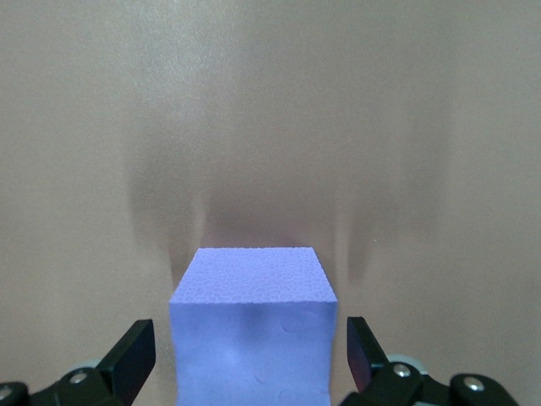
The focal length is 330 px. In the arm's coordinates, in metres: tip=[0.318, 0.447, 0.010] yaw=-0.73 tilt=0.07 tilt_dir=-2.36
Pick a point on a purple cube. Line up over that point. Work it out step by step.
Purple cube: pixel (252, 326)
Where the gripper would land: (250, 323)
Error right in the picture ≈ 0.003 m
Error up in the picture ≈ 0.025 m
Picture right, in the arm's axes = (cos(yaw), sin(yaw)) = (cos(-0.73), sin(-0.73)) = (0.745, -0.667)
Picture up, in the arm's axes = (-sin(yaw), cos(yaw)) = (0.667, 0.745)
Move = error right · picture right + error up · picture up = 0.003 · (0.745, -0.667) + 0.025 · (0.667, 0.745) = (0.019, 0.017) m
Target = tip + move = (0.318, 0.447) + (0.019, 0.017) = (0.337, 0.464) m
Distance to move = √(0.019² + 0.017²) = 0.025 m
Already lined up (within 0.02 m)? 0.025 ≥ 0.02, so no
